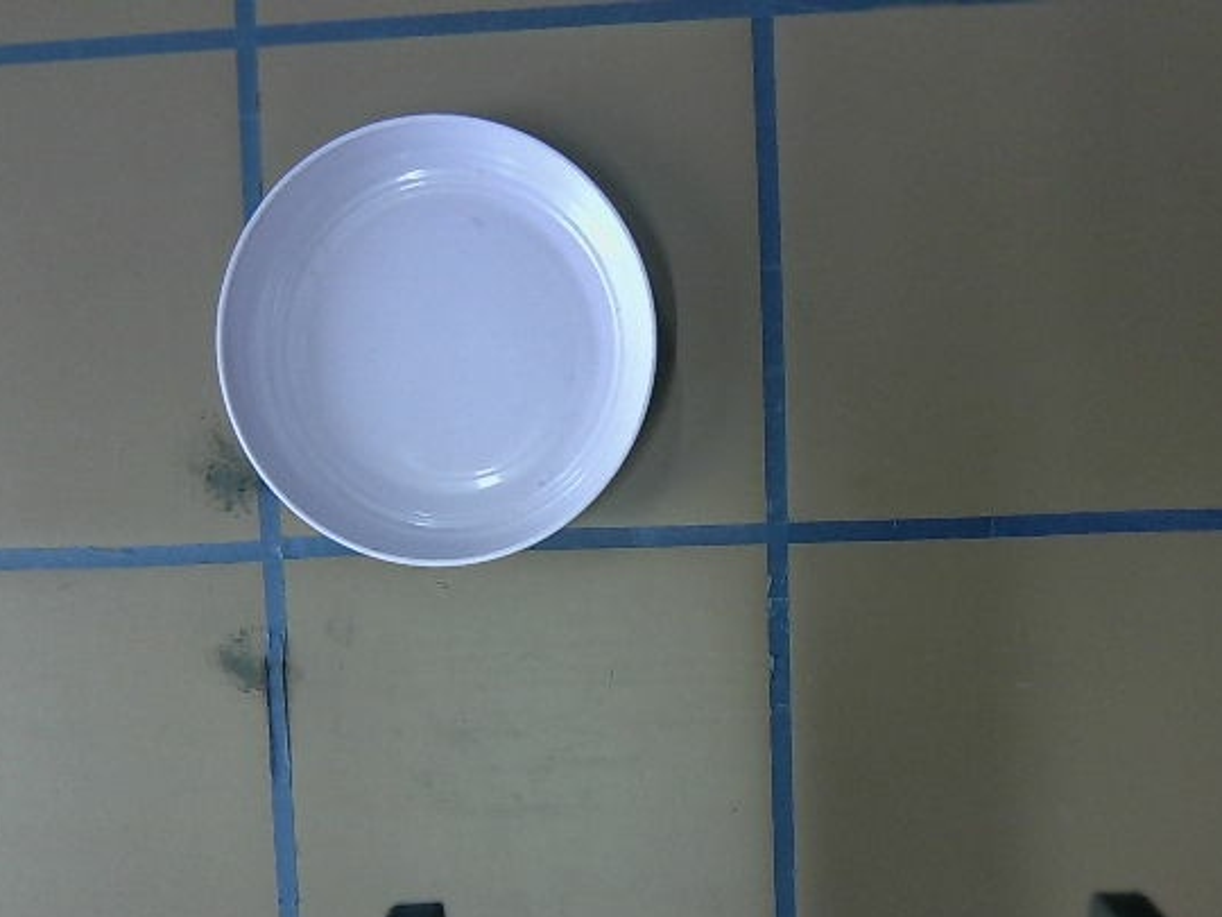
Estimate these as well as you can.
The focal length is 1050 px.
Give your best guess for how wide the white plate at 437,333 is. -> ~19.7 cm
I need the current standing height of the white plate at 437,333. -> ~2.3 cm
